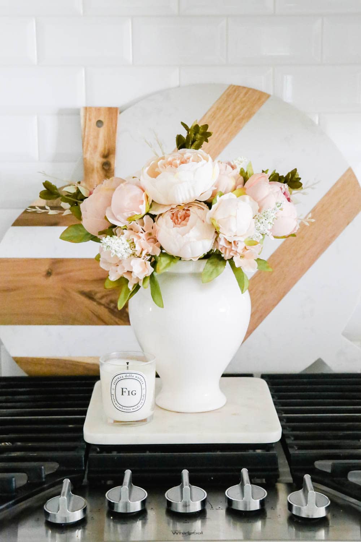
How far is the white ceramic vase at x=191, y=334 away from the flower arrangement at x=180, y=216? A rough figure will do. Reply in plain English. -> approx 0.2 metres
What's the straight distance from the olive green leaf sprig at x=66, y=196 over to the white glass candle at x=127, y=386? A rough figure will do. Reply in plain English. -> I get 0.3 metres.
How far apart, point to point, are the surface at x=319, y=307 and the surface at x=305, y=72? A rough figure will do. Reply in plain English. -> Roughly 0.4 metres in a straight line.
I'd like the distance from the camera to the white glass candle. A rough figure will do. Reply in plain English. -> The depth is 1.2 metres.
What's nearer the camera in this picture, the olive green leaf sprig at x=66, y=196 or the surface at x=305, y=72? Reply in plain English. -> The olive green leaf sprig at x=66, y=196 is nearer the lens.
If you measured from the camera, would the white ceramic vase or the surface at x=319, y=307 be closer? Reply in plain English. -> I'd say the white ceramic vase.
distance camera the surface at x=132, y=420
A rough figure will do. Reply in plain English. -> It's about 1.2 metres away.
From the camera's point of view, is the surface at x=46, y=49 or the flower arrangement farther away? Reply in plain English. -> I'd go with the surface at x=46, y=49.
